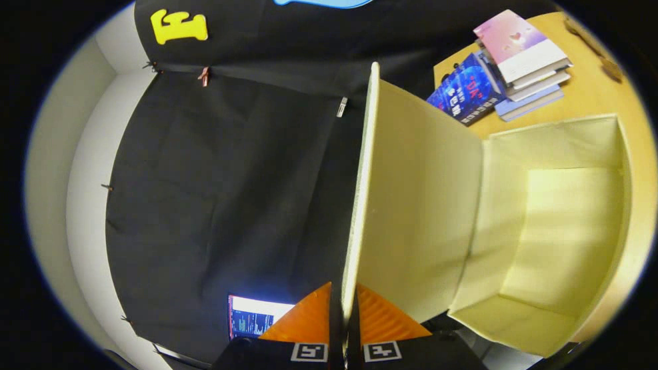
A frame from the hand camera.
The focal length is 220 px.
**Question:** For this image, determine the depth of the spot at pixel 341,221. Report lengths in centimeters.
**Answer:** 89.8 centimeters

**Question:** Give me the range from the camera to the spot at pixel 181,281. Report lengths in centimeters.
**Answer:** 75.5 centimeters

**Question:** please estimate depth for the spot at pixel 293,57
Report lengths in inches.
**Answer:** 29.1 inches

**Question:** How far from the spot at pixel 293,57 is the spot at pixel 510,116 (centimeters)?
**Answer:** 79.5 centimeters

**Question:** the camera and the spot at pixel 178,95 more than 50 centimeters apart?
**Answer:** yes

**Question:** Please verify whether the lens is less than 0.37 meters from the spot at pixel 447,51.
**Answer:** no

